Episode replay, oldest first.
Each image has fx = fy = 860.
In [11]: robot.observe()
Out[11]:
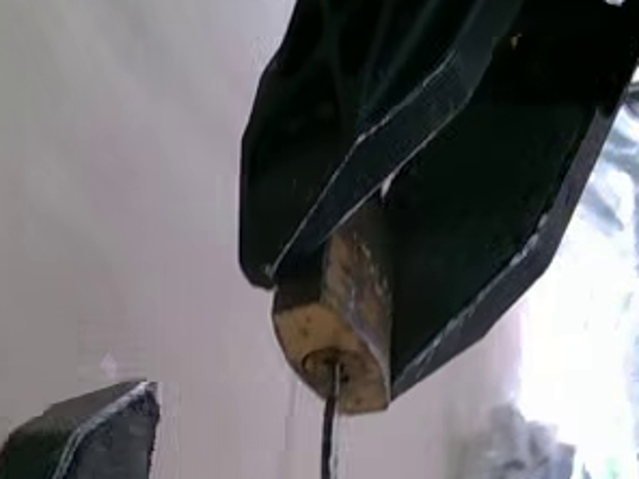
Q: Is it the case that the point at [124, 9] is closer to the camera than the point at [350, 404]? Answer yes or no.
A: No
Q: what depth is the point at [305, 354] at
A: Close to 10.5 centimeters.
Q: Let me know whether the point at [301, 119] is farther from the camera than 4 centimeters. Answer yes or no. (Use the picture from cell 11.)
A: Yes
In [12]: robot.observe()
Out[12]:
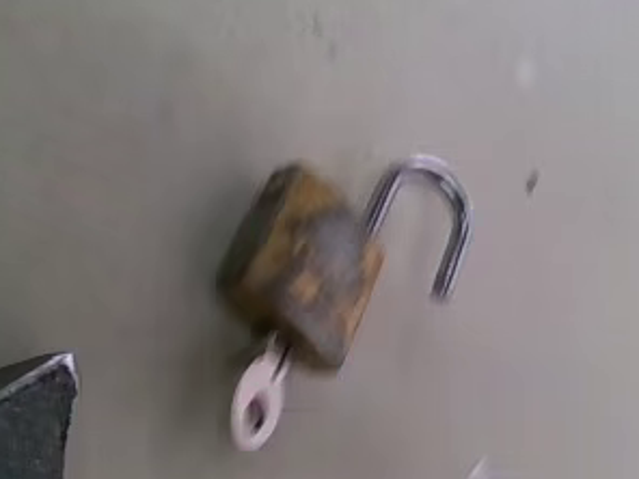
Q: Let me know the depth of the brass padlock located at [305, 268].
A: Its depth is about 12.1 centimeters.
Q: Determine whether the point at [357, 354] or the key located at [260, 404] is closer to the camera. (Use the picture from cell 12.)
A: Closer: the key located at [260, 404]
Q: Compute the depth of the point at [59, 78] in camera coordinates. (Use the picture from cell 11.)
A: That's 22.8 centimeters.
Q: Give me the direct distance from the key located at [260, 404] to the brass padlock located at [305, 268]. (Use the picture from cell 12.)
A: Around 2.1 centimeters, point to point.
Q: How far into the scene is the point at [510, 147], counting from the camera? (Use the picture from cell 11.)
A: Its depth is about 13.0 centimeters.
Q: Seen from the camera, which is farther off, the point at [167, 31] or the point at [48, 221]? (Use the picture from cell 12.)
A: The point at [167, 31] is further.
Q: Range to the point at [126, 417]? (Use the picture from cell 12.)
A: It's 10.8 centimeters away.
